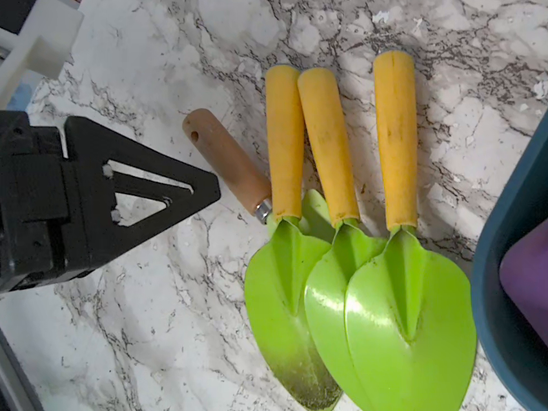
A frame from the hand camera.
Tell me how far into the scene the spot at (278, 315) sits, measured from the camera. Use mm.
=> 263 mm.
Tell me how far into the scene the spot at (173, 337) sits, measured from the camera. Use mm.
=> 354 mm.
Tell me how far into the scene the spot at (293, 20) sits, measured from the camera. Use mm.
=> 332 mm.
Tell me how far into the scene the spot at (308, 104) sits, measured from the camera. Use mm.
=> 275 mm.
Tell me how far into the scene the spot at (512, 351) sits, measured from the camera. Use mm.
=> 152 mm.
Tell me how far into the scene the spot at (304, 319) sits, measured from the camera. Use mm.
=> 252 mm.
